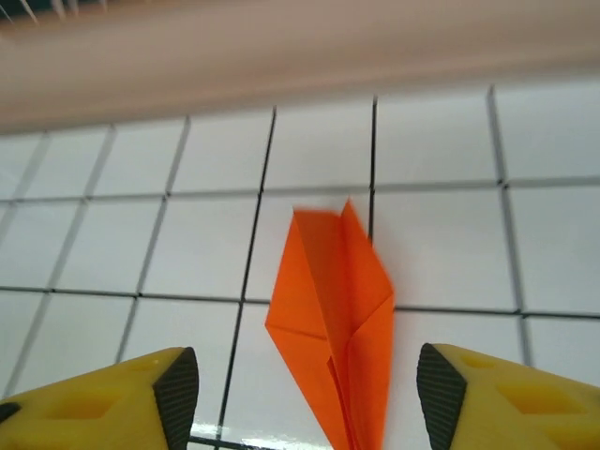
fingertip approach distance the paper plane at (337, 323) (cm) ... 13.2
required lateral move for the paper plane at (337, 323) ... right
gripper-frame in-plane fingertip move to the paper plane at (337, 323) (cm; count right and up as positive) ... [2.3, -10.1]
